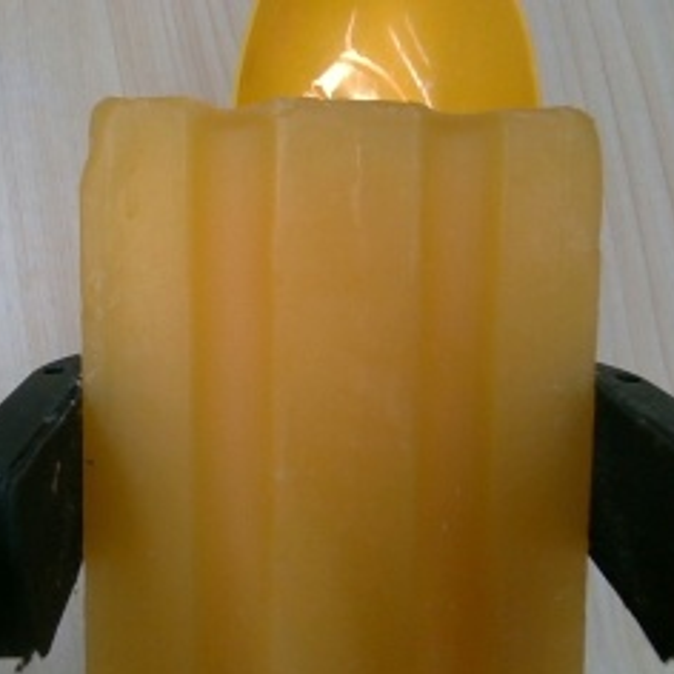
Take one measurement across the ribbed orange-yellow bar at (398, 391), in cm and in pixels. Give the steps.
Real size ≈ 6.6 cm
Edge pixels: (84, 391), (592, 391)
Size in the image = 592 − 84 = 508 px
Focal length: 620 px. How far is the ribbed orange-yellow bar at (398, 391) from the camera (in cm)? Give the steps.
Distance = focal length × real size / size in the image = 620 × 6.6 / 508 = 8.1 cm
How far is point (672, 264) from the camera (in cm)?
21.4
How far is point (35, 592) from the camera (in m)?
0.069
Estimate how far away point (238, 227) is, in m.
0.075
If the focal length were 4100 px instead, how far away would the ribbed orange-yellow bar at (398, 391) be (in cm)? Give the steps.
Distance = focal length × real size / size in the image = 4100 × 6.6 / 508 = 53.3 cm
